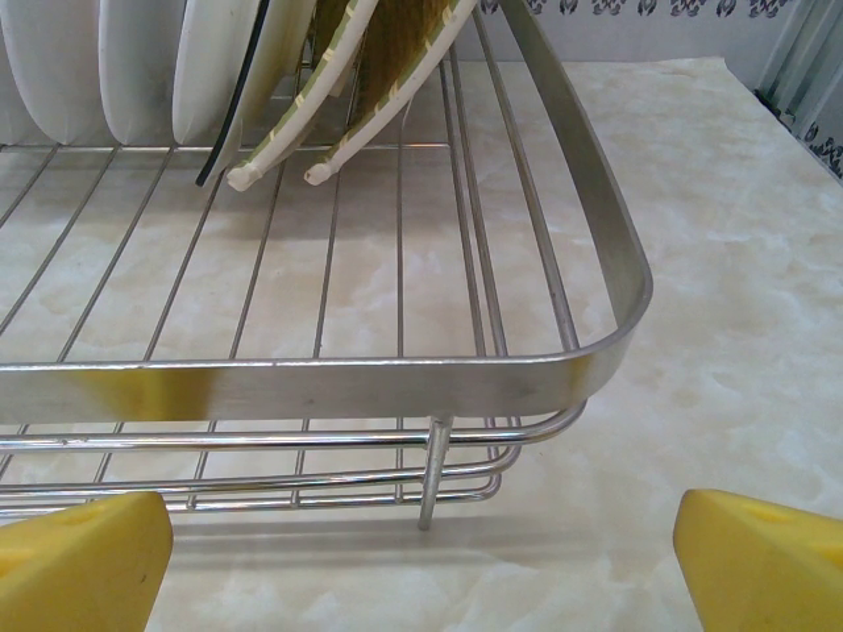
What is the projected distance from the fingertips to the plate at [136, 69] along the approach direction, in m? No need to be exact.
0.18
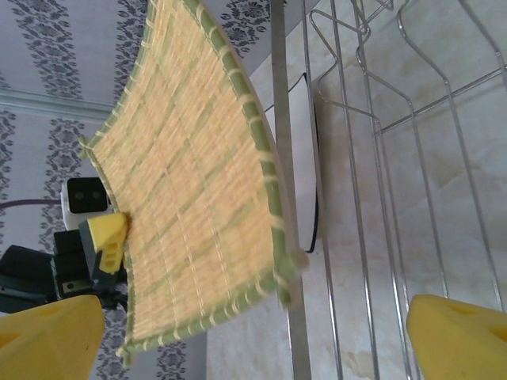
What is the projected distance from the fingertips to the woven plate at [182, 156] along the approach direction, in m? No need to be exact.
0.14
